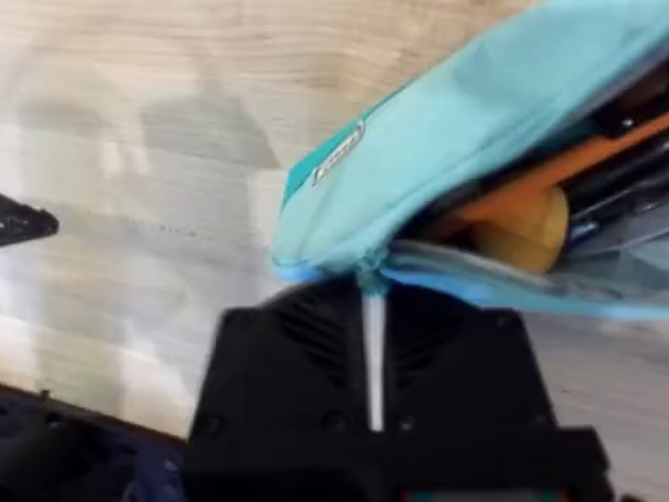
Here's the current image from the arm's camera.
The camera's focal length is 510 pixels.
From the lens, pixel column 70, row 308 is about 14.2 in away.
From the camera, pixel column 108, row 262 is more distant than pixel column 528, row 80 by 6.3 in.
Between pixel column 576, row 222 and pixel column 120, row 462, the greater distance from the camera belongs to pixel column 120, row 462.
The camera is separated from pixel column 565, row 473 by 3.8 in.
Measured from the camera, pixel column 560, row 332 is 10.1 in away.
